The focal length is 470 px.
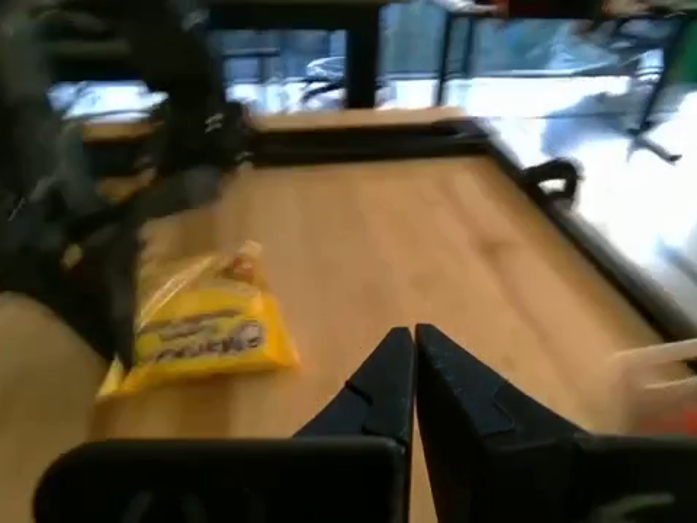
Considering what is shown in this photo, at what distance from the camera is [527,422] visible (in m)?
0.062

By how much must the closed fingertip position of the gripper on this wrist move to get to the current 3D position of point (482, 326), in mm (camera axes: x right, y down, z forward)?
(90, 32, 256)

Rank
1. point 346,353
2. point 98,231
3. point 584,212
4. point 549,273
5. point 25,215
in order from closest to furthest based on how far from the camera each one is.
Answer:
point 25,215 → point 98,231 → point 346,353 → point 549,273 → point 584,212

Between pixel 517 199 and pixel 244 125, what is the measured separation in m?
0.336

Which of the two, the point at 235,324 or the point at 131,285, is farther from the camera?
the point at 235,324

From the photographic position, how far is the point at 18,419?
298 millimetres

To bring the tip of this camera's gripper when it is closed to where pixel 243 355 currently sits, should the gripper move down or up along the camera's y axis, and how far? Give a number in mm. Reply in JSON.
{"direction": "down", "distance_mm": 42}

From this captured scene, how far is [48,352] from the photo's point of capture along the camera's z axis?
0.341 metres

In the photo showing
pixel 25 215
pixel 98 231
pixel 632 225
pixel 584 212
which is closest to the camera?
pixel 25 215

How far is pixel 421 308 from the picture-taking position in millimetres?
380

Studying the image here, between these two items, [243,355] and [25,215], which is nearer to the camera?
[25,215]

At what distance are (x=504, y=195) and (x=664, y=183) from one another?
7.687 ft

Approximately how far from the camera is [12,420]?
297 millimetres

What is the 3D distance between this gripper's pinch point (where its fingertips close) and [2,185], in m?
0.196

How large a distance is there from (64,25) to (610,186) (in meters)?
2.350

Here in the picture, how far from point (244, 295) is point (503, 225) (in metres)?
0.281

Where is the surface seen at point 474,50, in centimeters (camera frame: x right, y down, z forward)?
(91.0, -152.4, 335.7)

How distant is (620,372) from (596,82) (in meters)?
3.888

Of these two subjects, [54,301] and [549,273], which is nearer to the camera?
[54,301]

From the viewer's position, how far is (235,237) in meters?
0.459

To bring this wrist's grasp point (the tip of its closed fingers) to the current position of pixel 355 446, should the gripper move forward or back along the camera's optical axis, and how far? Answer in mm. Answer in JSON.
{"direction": "back", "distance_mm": 73}

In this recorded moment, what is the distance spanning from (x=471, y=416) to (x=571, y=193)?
525mm

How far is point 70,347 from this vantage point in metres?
0.343

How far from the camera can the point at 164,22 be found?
18.09 inches

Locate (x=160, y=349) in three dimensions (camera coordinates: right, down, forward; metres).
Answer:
(-0.119, 0.056, 0.305)

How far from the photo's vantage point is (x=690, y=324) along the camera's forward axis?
0.339 m

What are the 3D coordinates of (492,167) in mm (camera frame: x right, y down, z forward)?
(183, -118, 589)
